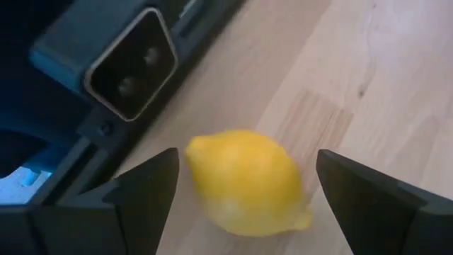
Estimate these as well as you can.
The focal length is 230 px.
the black frame rail at pixel (x=190, y=51) side-to-side offset (centimetres) ... 3.3 to the left
fingertip distance (the yellow lemon at pixel (x=248, y=180)) (centimetres) ... 2.1
the black frame rail at pixel (x=190, y=51) offset above or below gripper aim (wrist camera) (centimetres) ... 5.0 up
